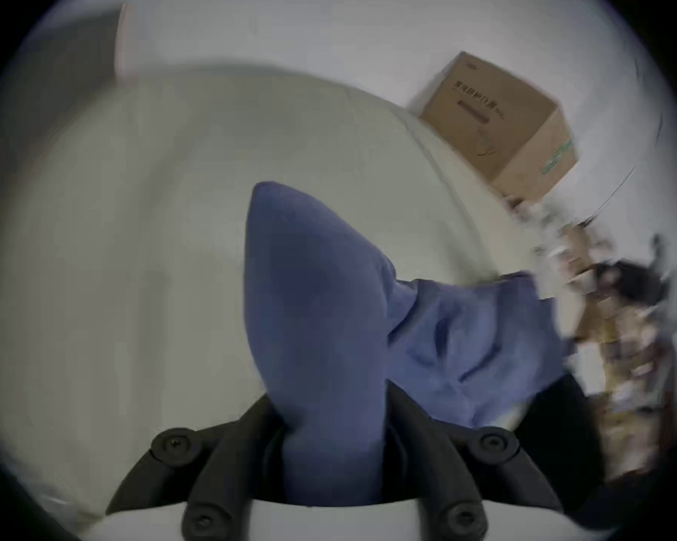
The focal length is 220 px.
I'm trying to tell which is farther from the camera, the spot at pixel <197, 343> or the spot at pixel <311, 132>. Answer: spot at pixel <311, 132>
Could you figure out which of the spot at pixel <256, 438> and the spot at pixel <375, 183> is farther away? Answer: spot at pixel <375, 183>
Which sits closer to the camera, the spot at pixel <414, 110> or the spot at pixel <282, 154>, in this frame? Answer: spot at pixel <282, 154>
